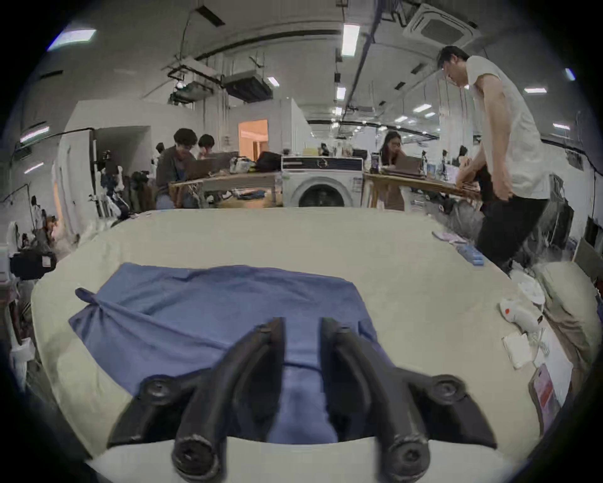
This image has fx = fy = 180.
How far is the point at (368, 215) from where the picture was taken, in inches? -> Maybe 32.9 in.
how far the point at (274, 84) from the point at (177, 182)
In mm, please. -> They're about 6005 mm apart.
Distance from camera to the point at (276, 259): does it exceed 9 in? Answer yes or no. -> yes
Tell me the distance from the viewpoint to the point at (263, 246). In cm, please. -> Close to 53.5 cm.
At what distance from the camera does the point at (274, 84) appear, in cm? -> Its depth is about 464.5 cm.
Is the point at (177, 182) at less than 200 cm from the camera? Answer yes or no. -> yes
